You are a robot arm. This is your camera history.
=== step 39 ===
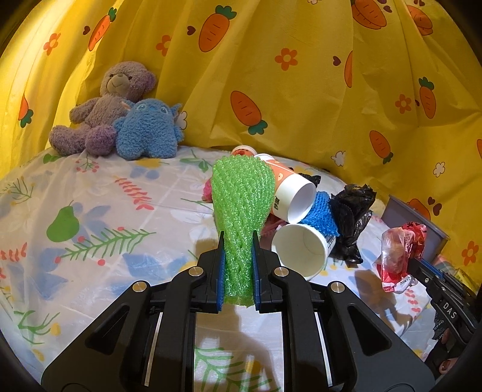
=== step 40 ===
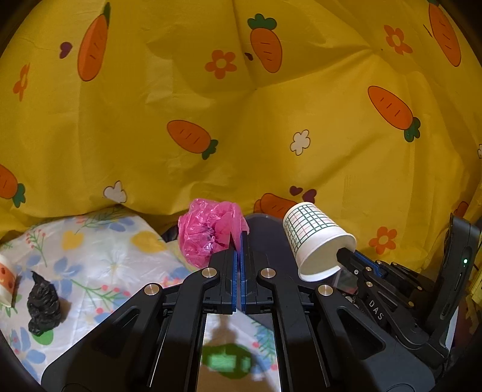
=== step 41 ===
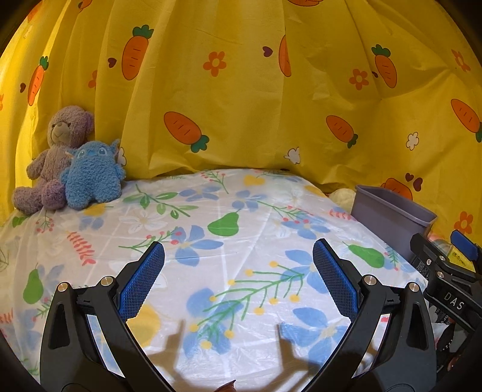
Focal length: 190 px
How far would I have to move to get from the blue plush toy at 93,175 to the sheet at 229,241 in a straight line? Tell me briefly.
37.8 cm
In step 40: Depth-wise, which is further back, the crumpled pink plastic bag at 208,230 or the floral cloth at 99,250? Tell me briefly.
The more distant is the floral cloth.
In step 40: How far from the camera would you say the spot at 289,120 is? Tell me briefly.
Somewhere near 47.1 cm.
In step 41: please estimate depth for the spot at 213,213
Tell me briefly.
39.1 cm or so.
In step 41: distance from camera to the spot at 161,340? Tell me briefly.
The spot at 161,340 sits about 13.7 cm away.
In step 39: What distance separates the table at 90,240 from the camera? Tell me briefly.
That's 16.5 cm.
